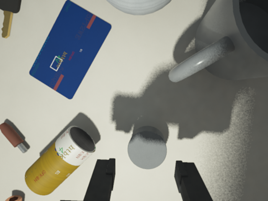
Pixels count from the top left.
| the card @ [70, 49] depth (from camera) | 0.181 m |
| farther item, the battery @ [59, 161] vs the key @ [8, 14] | The key |
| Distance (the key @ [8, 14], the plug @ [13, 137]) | 0.126 m |
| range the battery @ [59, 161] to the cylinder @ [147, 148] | 0.077 m |
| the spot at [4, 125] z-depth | 0.187 m |
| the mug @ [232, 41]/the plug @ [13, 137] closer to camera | The mug |
